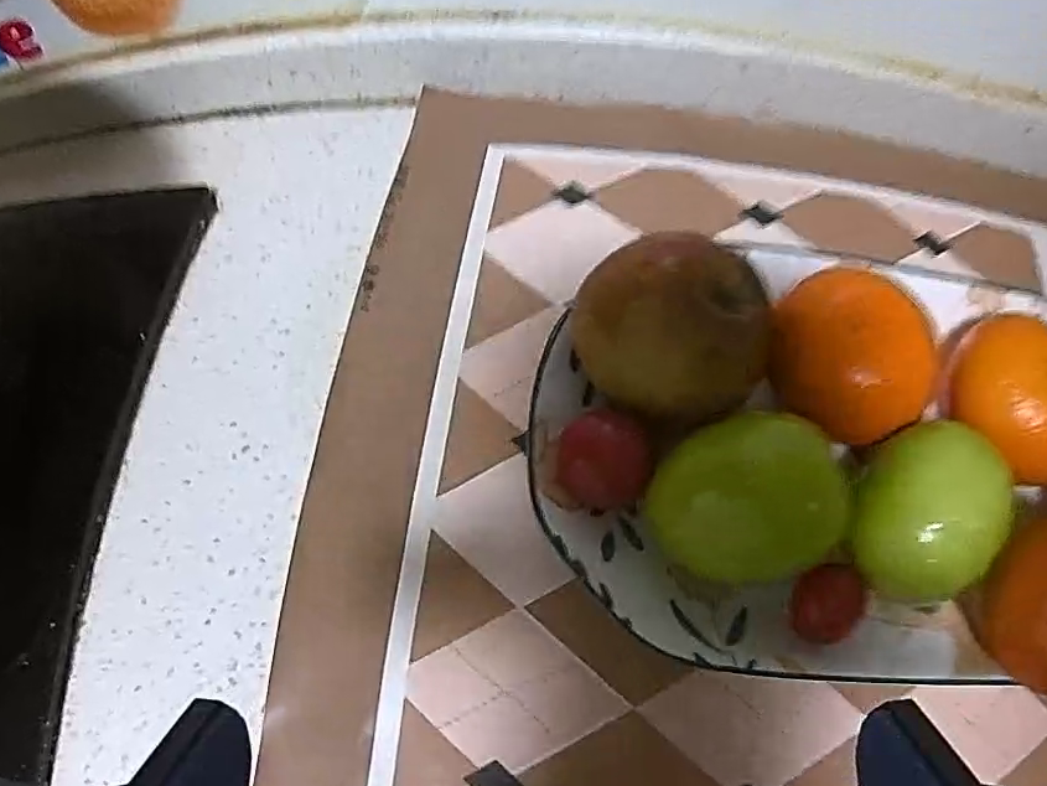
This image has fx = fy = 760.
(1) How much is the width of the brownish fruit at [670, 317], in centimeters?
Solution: 6.2cm or so.
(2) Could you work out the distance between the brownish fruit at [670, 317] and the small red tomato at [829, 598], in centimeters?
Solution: Roughly 9.7cm in a straight line.
